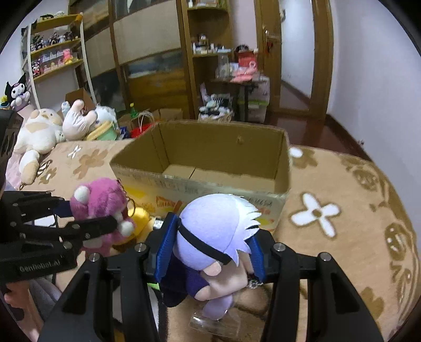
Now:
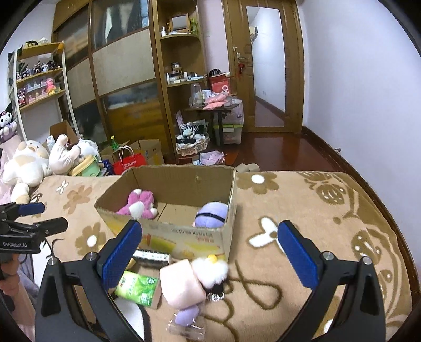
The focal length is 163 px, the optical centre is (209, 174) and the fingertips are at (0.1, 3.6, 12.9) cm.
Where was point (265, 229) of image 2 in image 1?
[307, 205]
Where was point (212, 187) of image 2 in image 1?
[256, 151]
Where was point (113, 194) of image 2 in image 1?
[133, 152]
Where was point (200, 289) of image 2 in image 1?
[242, 272]
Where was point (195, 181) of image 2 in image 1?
[236, 142]
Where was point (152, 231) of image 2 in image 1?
[187, 197]
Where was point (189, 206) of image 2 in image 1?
[223, 172]
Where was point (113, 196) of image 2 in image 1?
[134, 153]
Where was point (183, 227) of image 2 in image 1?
[236, 191]
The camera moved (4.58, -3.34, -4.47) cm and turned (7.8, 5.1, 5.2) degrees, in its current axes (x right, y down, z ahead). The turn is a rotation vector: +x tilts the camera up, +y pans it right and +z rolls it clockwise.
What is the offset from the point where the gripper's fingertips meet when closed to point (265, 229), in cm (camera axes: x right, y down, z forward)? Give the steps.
Match in image 1: (307, 205)
Lens distortion: too large to triangulate
Estimated depth ~ 29.6 cm
Right of the camera ~ 10.9 cm
Down from the camera ~ 10.7 cm
From the fingertips = (right, down, depth) - fingertips = (10.9, 10.7, 29.6) - (0.1, 3.6, 12.9) = (10.8, 7.1, 16.7) cm
Between the fingers? no
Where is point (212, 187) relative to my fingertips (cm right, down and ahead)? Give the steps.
Match in image 1: (256, 151)
Lens distortion: small
With the camera's turn undone = (256, 151) rotated by (-7.8, -5.1, -5.2) degrees = (239, 170)
Shift in x = 239 - 212 = 27 px
Pixels from centre = 239 - 209 = 30 px
Depth = (focal length * move right - pixels from centre * move ahead) / shift = (163 * 4.58 - 30 * (-4.47)) / 27 = (746.54 - (-134.1)) / 27 = 880.64 / 27 = 32.6 cm
Right of the camera = (x - centre x) * depth / focal length = (212 - 209) * 32.6 / 163 = 0.6 cm
Down from the camera = (y - centre y) * depth / focal length = (187 - 174) * 32.6 / 163 = 2.6 cm
From the fingertips = (right, down, depth) - fingertips = (0.6, 2.6, 32.6) - (0.1, 3.6, 12.9) = (0.5, -1.0, 19.7) cm
Between the fingers? no
